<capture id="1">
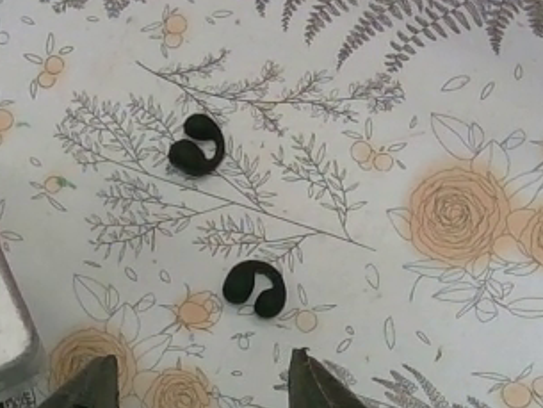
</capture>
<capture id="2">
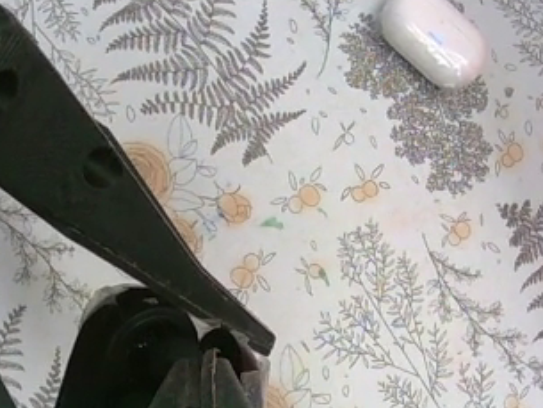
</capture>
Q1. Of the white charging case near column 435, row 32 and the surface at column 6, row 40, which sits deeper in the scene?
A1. white charging case near column 435, row 32

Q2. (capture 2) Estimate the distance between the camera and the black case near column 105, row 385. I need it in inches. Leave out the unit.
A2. 6.0

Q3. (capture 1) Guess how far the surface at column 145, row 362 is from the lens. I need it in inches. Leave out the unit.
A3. 11.7

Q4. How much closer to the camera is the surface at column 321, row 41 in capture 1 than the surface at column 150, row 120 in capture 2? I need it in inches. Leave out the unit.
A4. 2.6

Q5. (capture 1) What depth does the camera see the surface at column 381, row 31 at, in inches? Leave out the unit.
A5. 12.8

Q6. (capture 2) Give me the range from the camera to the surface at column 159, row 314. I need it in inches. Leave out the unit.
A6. 6.1

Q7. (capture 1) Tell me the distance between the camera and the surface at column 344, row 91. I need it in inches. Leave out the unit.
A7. 12.6

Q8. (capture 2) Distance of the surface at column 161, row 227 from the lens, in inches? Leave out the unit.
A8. 5.8

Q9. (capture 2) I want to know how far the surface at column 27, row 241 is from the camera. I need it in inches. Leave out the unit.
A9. 14.3

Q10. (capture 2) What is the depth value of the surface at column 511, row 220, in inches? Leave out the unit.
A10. 17.0

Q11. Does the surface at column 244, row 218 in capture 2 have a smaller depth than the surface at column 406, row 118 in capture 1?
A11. No

